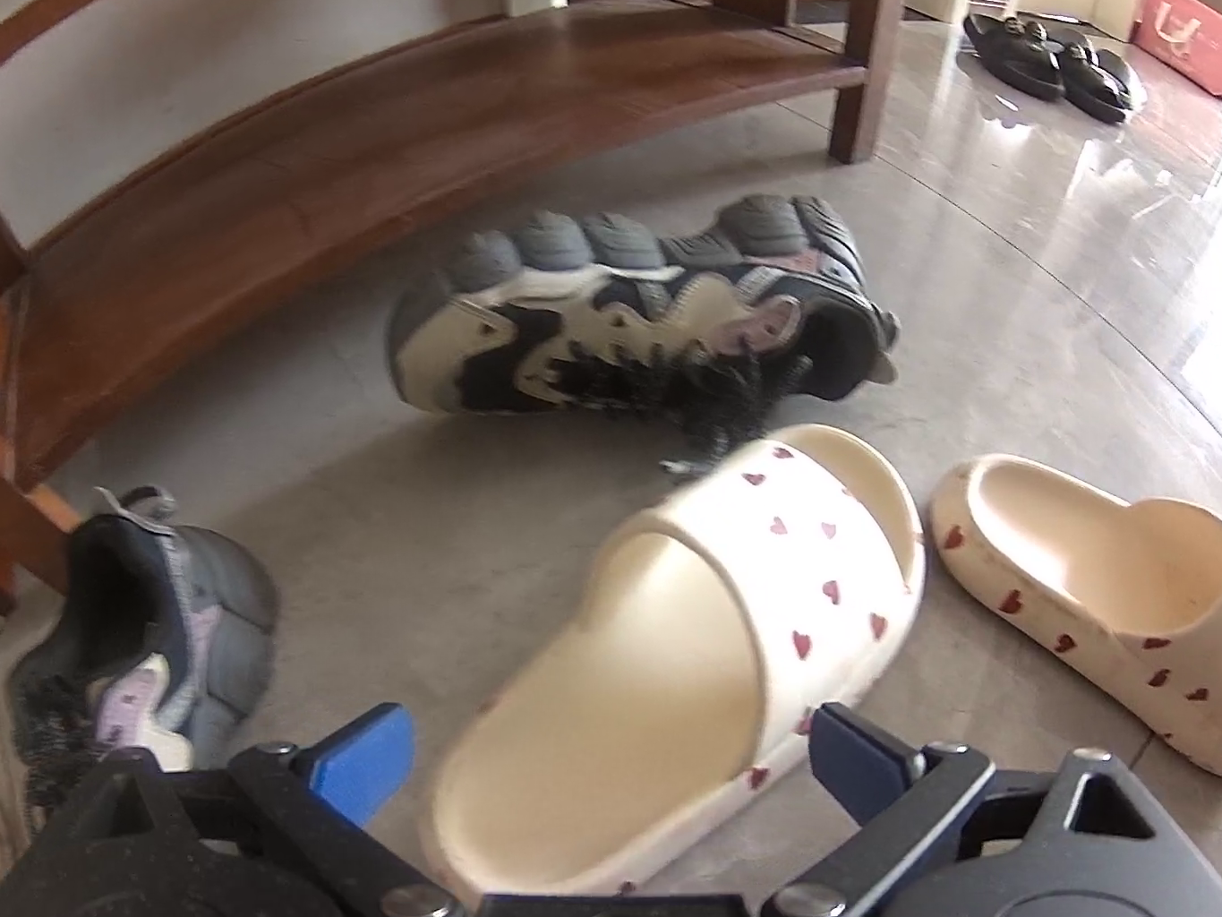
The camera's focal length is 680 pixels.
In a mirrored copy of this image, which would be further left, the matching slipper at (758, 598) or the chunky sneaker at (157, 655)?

The matching slipper.

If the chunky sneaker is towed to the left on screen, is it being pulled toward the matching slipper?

No.

